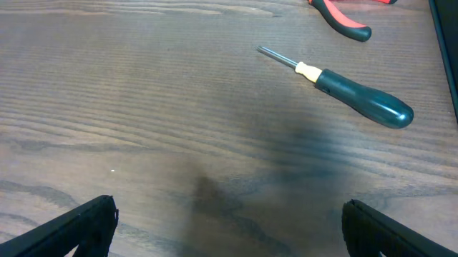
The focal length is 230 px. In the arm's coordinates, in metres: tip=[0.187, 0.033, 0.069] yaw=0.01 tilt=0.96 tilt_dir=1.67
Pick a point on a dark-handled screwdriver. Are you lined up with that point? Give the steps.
Dark-handled screwdriver: pixel (374, 103)
Spot straight below the gripper: (243, 230)
Error right in the picture ≈ 0.106 m
Error up in the picture ≈ 0.089 m
Picture right, in the arm's axes = (cos(yaw), sin(yaw)) = (cos(0.01), sin(0.01)) = (1.000, 0.010)
Picture up, in the arm's axes = (-sin(yaw), cos(yaw)) = (-0.010, 1.000)
Move = error right · picture right + error up · picture up = 0.106 · (1.000, 0.010) + 0.089 · (-0.010, 1.000) = (0.105, 0.090) m
New position = tip + move = (0.187, 0.033) + (0.105, 0.090) = (0.292, 0.123) m
Distance to move = √(0.105² + 0.090²) = 0.138 m
Lined up (within 0.02 m)? 0.138 ≥ 0.02, so no
